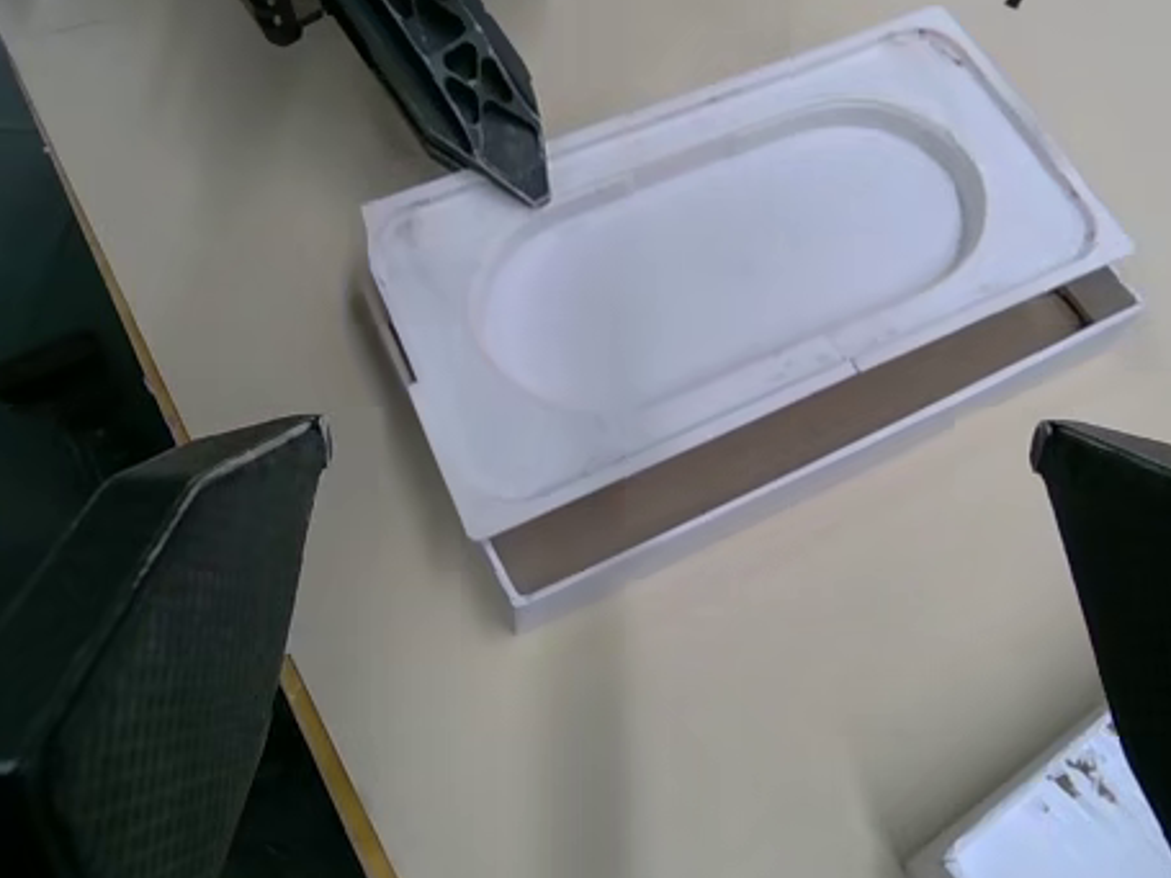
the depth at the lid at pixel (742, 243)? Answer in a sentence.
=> I'd estimate 25 cm.
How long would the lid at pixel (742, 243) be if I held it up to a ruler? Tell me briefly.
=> 17 cm end to end.
